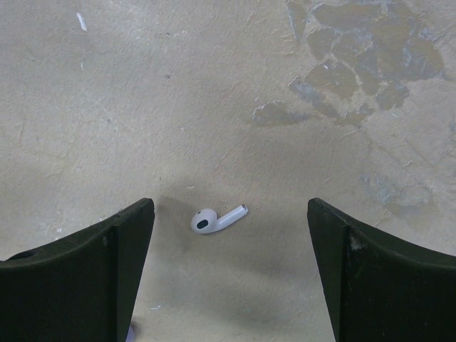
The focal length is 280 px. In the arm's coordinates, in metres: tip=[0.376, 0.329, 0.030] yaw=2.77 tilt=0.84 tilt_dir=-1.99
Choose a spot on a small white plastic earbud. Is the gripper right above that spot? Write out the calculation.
Small white plastic earbud: at (204, 222)
Going straight down, the gripper lands at: (229, 200)
Offset right in the picture ≈ -0.015 m
Offset up in the picture ≈ -0.013 m
Picture right, in the arm's axes = (cos(yaw), sin(yaw)) = (cos(2.77), sin(2.77)) = (-0.932, 0.363)
Picture up, in the arm's axes = (-sin(yaw), cos(yaw)) = (-0.363, -0.932)
Move = offset right · picture right + offset up · picture up = -0.015 · (-0.932, 0.363) + (-0.013) · (-0.363, -0.932) = (0.019, 0.007) m
Goal = tip + move = (0.376, 0.329) + (0.019, 0.007) = (0.395, 0.336) m
Length of the move = √(0.019² + 0.007²) = 0.02025 m
Lined up (within 0.02 m)? 0.02025 ≥ 0.02, so no
